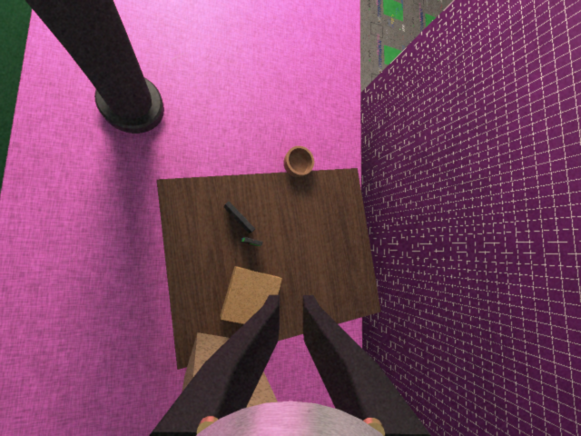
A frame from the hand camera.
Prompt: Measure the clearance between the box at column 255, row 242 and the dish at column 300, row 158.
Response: 13.7 cm

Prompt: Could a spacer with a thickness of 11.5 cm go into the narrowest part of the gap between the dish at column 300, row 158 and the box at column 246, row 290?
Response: yes

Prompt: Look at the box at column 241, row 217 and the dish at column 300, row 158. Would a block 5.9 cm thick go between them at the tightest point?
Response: yes

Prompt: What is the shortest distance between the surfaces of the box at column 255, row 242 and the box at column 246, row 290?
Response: 4.1 cm

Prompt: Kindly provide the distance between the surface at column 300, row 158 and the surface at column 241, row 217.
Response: 16.7 cm

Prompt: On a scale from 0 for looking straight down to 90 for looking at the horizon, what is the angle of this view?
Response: 19 deg

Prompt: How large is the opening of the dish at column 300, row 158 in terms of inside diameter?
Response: 4.5 cm

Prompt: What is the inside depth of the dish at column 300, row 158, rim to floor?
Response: 2.1 cm

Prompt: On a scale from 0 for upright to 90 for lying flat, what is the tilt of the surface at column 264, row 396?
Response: 0 deg

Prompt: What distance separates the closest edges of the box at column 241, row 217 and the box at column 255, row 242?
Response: 1.1 cm

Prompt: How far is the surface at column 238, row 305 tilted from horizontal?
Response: 0 deg

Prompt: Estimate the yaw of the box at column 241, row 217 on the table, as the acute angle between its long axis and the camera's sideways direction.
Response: 45 deg

